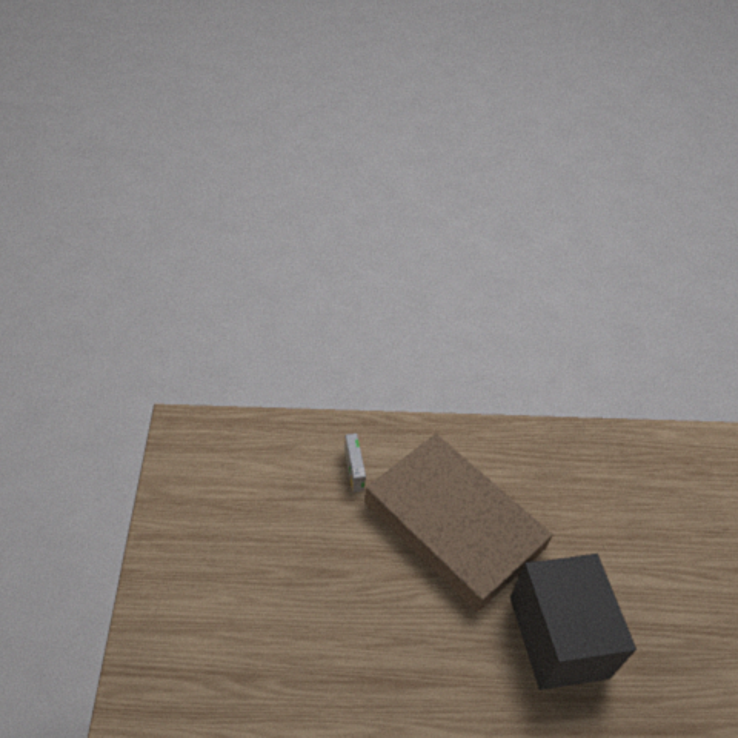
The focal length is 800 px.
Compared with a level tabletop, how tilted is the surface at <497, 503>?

Approximately 0 deg

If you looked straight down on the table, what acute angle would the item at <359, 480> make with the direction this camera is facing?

Approximately 15 deg

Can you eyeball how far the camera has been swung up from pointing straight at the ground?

Approximately 39 deg

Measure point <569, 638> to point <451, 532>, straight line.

Approximately 6 inches

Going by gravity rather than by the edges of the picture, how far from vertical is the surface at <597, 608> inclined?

Approximately 90 deg

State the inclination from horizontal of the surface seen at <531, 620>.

Approximately 90 deg

